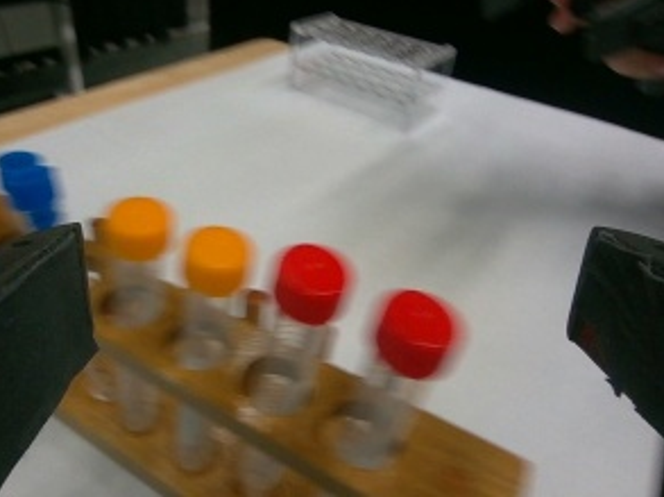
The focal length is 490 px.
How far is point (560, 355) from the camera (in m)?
0.282
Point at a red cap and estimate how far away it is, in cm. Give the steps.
Location: (311, 271)
Endpoints: (295, 319), (323, 247)
Apparent size = sqrt((323 - 295)**2 + (319 - 247)**2) = 77 px
True size ~ 2.1 cm
Distance = focal length * true size / apparent size = 490 * 2.1 / 77 = 13.4 cm
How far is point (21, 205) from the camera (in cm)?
16.8
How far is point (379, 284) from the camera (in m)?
0.320
